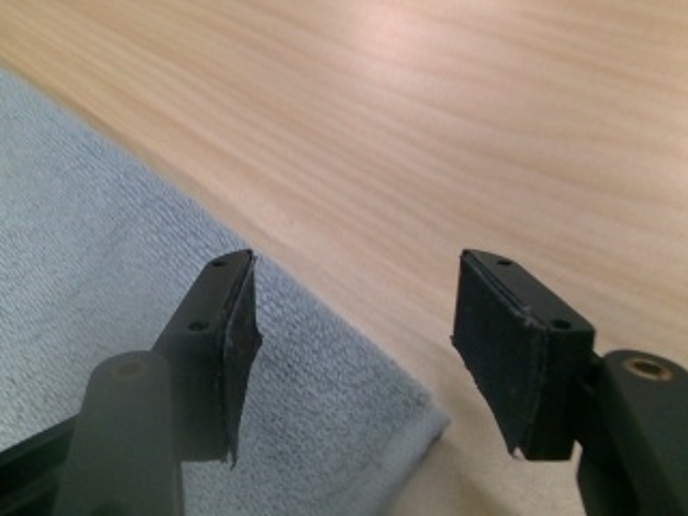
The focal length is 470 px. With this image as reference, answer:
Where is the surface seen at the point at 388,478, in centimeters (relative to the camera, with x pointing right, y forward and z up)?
(1.1, 11.8, -5.6)

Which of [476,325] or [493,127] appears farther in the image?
[493,127]

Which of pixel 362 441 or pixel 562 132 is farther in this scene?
pixel 562 132

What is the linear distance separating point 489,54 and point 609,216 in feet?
0.284

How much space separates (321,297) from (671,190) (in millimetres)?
115

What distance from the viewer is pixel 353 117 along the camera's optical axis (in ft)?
0.602

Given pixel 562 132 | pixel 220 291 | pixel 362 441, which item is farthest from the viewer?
pixel 562 132

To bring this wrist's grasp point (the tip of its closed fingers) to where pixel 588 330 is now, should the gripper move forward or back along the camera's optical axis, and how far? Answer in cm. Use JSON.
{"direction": "back", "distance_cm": 4.2}

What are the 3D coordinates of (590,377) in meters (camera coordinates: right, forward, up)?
(0.037, 0.072, -0.018)

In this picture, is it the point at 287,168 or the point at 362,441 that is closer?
the point at 362,441

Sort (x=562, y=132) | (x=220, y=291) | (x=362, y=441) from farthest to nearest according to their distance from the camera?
1. (x=562, y=132)
2. (x=362, y=441)
3. (x=220, y=291)

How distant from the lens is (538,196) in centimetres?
15.6

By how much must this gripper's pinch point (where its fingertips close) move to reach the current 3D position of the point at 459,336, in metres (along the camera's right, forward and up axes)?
(0.026, 0.002, -0.013)

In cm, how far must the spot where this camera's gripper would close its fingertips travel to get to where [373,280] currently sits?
3.3

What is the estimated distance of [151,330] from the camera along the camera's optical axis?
0.130 m

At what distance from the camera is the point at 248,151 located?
0.180 metres

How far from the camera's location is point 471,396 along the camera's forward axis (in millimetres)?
125

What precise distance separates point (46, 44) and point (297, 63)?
0.479 feet

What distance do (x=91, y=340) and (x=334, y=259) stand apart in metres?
0.079

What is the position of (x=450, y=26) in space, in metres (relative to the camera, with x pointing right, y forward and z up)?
(0.046, 0.207, 0.101)

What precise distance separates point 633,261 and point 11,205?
0.216 m

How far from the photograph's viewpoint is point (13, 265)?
158mm

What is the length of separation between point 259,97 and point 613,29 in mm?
147

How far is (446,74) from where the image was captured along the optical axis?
0.626 feet

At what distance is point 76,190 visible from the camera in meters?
0.172

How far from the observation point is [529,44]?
19.5 centimetres

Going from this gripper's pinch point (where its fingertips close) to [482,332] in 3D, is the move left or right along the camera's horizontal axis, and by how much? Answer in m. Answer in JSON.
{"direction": "right", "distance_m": 0.024}
